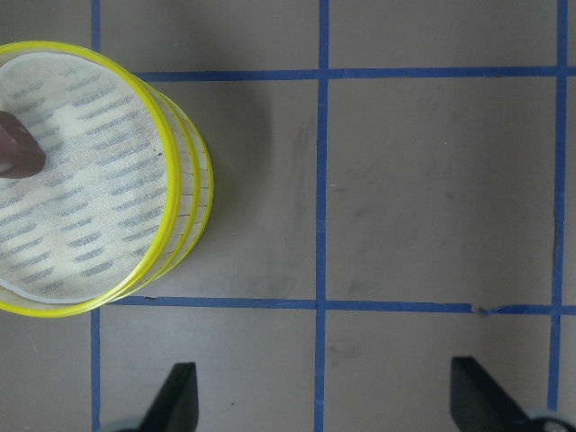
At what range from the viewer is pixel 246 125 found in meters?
0.431

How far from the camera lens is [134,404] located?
45.0 centimetres

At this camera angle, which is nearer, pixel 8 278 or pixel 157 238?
pixel 157 238

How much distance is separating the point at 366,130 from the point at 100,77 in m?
0.250

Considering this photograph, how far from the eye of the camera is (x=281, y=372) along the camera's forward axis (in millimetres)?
437

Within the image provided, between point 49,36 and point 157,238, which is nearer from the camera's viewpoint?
point 157,238

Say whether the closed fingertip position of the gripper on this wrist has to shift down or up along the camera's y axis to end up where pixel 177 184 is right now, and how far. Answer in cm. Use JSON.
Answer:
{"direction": "up", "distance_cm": 8.2}

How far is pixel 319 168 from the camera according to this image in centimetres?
42.7

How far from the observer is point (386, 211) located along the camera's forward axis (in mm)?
424

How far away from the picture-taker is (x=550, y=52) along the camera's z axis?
408 mm

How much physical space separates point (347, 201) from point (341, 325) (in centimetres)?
12.9

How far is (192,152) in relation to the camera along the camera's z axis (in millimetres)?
365

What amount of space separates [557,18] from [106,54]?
1.506 feet

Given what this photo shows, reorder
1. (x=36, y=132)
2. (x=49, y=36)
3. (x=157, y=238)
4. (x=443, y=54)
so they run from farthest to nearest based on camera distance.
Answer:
1. (x=49, y=36)
2. (x=443, y=54)
3. (x=36, y=132)
4. (x=157, y=238)

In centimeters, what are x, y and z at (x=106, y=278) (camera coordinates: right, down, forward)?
(-16.0, 5.6, 35.6)

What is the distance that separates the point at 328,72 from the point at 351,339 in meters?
0.276

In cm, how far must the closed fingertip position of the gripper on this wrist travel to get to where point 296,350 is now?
28.8

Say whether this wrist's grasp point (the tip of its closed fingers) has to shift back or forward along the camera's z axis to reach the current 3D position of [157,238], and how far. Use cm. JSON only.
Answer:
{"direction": "forward", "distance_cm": 15.5}

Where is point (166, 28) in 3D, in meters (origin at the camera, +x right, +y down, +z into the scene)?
(-0.133, -0.193, 0.433)

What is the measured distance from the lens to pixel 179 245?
0.368 meters

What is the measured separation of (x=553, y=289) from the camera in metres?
0.415

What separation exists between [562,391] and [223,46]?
493 mm

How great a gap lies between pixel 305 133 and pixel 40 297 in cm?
28.4

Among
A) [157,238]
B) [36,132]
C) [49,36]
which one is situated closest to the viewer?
[157,238]

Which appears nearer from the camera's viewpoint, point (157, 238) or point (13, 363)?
point (157, 238)

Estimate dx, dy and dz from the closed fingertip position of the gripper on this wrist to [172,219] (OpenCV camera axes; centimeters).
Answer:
(-10.3, -5.6, 15.7)

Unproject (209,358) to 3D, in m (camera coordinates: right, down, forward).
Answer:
(-0.090, 0.155, 0.442)
